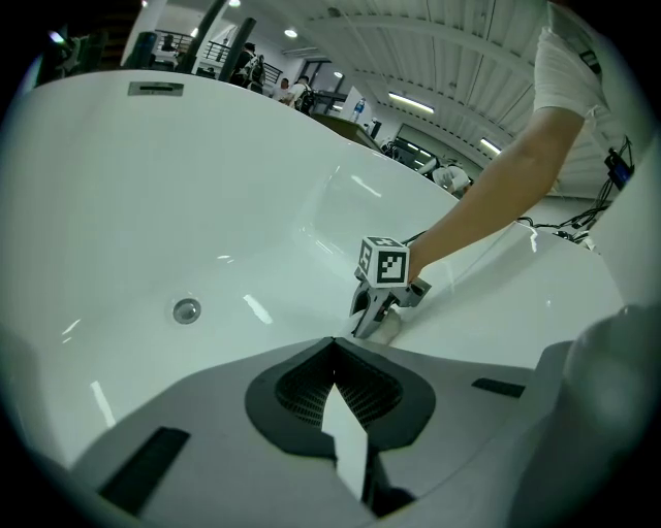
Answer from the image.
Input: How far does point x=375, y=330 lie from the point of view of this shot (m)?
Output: 0.288
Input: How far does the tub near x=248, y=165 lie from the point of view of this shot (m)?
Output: 0.352
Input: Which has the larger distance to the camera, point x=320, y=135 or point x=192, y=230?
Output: point x=320, y=135
